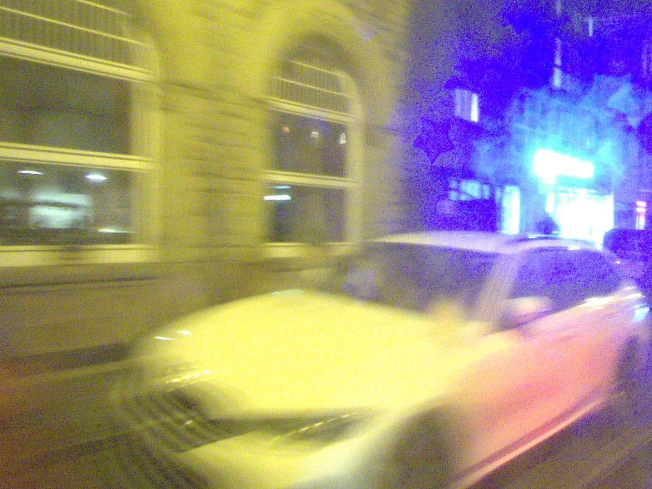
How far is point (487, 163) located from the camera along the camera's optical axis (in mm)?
19301

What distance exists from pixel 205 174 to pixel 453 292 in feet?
9.88

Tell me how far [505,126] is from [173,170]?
16649 millimetres

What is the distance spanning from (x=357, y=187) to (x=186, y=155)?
3.10 meters

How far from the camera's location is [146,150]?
221 inches

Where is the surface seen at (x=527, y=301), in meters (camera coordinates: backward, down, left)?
(-4.54, 0.47, -1.73)

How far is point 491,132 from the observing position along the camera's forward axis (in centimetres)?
1938

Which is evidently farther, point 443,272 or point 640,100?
point 640,100

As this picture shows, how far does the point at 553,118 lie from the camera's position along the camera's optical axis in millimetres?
20871

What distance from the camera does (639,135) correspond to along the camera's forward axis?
28.0 metres

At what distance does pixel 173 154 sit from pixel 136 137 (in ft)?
2.03

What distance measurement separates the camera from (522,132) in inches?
770

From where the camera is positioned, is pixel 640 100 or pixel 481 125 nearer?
pixel 481 125

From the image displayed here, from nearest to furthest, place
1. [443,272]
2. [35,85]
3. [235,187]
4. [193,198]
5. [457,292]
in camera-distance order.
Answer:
[457,292], [443,272], [35,85], [193,198], [235,187]

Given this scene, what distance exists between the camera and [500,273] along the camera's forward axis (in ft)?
10.6

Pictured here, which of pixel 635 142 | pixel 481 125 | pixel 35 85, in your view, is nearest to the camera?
pixel 35 85

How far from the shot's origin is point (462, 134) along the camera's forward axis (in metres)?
18.1

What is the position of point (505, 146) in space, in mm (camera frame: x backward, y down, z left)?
(-19556, -3539, -6678)

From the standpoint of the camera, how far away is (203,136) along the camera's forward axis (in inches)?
224

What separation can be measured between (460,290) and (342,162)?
4.13m

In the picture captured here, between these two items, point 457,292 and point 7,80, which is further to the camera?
point 7,80

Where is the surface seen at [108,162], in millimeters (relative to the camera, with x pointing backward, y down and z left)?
(-5332, -838, 2312)

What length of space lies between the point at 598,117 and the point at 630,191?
421 centimetres
